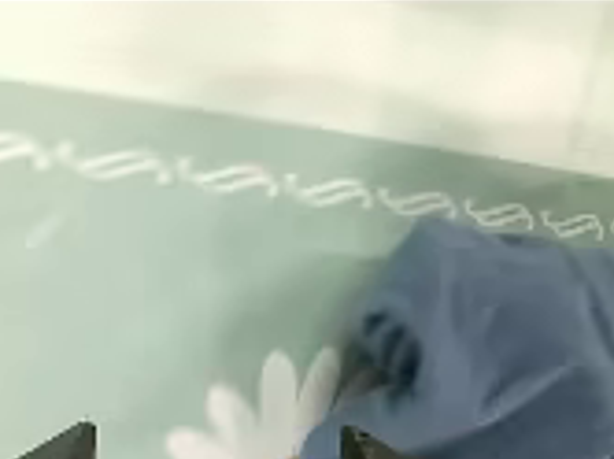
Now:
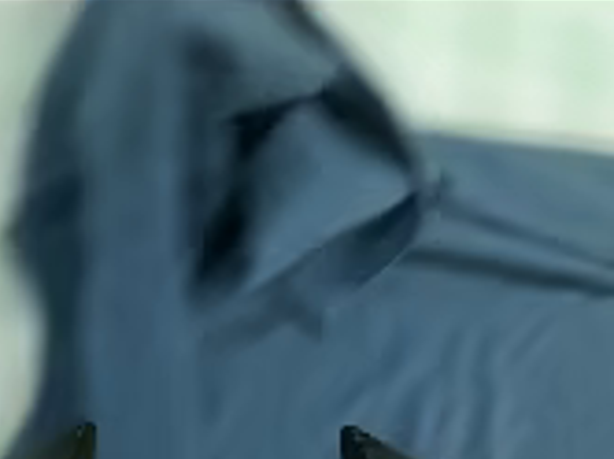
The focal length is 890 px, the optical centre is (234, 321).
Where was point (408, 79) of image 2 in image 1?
out of view
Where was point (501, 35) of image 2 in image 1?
out of view
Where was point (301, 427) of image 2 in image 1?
out of view
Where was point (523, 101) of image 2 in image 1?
out of view
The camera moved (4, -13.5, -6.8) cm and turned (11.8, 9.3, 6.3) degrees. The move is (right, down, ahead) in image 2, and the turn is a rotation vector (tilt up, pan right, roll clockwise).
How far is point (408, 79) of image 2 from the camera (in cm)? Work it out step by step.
Match in image 1: out of view, so can't triangulate
Depth by eye ≈ 39.9 cm
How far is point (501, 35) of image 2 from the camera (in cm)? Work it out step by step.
Match in image 1: out of view, so can't triangulate
Depth by eye ≈ 43.1 cm
